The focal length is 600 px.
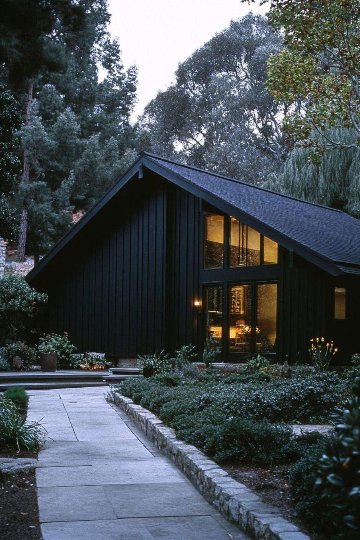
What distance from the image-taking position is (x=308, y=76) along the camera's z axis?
14172 mm

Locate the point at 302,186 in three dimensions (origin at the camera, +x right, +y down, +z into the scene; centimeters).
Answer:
(504, -345, 2462)

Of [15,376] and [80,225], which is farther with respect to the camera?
[80,225]

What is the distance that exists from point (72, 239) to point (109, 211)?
1.52 meters

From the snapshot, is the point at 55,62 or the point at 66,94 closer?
the point at 55,62

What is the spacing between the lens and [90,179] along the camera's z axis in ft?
111

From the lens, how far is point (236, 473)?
5098 millimetres

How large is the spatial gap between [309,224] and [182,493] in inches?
512

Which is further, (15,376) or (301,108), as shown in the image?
(301,108)

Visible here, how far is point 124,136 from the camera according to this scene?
40.1 metres

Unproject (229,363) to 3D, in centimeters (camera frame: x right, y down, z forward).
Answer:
(131, 246, 1579)

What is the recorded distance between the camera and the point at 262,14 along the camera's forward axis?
42.2 m

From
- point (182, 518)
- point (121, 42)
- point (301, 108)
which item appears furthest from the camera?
point (121, 42)

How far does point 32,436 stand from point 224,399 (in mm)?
2340

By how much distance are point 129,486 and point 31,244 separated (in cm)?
2934

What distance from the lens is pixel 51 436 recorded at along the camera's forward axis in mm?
7410

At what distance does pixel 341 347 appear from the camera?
1484 centimetres

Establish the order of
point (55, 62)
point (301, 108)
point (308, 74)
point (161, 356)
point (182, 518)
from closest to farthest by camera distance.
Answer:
point (182, 518) → point (55, 62) → point (308, 74) → point (161, 356) → point (301, 108)

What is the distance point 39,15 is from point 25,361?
1237 cm

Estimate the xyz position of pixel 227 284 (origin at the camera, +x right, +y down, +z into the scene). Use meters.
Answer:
(1.30, 0.39, 16.27)

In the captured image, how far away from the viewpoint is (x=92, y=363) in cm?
1895

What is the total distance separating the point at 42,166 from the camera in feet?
111

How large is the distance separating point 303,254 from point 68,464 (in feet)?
28.3
